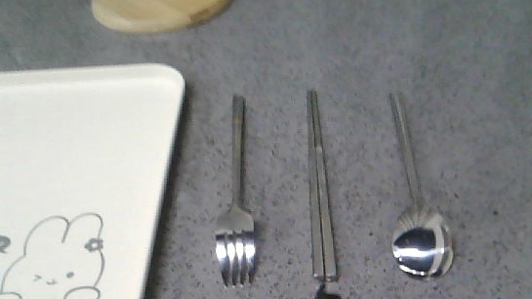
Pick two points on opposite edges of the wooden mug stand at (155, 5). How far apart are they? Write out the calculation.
Actual size: about 13.5 cm
Endpoints: (92, 5), (225, 5)
Size in pixels = 225 - 92 = 133 px
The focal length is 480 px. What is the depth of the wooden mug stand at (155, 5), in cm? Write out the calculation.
Depth = focal length * actual size / size in pixels = 480 * 13.5 / 133 = 48.7 cm
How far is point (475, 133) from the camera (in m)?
0.363
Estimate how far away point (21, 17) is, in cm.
50.2
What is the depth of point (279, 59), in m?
0.436
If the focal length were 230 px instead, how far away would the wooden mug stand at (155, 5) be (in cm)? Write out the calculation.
Depth = focal length * actual size / size in pixels = 230 * 13.5 / 133 = 23.3 cm
